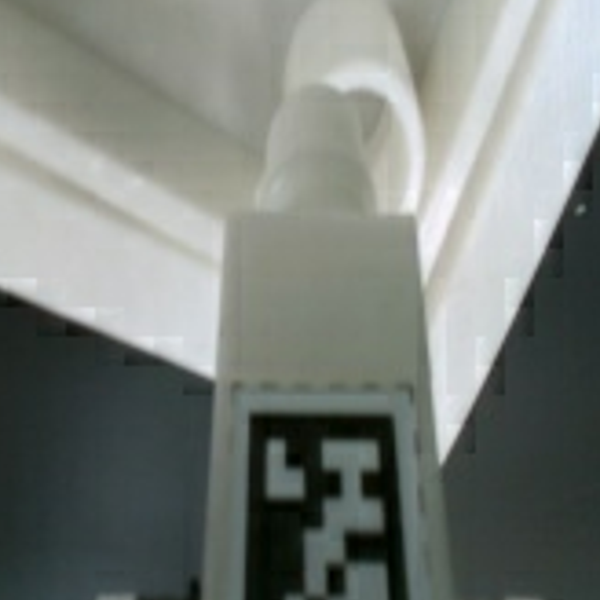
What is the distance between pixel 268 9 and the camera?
5.93 inches

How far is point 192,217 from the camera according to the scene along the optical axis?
0.141 m

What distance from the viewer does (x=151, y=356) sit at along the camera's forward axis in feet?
0.618

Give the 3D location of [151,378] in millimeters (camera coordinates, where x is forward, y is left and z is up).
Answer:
(191, 50, -15)

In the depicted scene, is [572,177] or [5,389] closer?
[572,177]

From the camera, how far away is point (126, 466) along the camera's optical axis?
8.05 inches

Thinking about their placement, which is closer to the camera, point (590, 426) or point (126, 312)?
point (126, 312)

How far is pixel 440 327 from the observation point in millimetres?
155

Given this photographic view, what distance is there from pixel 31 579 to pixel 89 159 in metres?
0.135

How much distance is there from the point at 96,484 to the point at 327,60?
0.423 ft

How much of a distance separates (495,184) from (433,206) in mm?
15

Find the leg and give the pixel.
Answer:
(316, 148)

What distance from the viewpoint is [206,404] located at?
0.197 m

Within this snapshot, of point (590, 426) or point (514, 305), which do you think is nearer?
point (514, 305)

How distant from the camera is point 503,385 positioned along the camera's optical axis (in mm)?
203

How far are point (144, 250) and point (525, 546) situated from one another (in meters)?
0.170

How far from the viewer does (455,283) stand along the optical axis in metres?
0.150

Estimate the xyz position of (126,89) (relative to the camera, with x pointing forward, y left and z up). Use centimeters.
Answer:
(14.9, 4.5, 3.1)
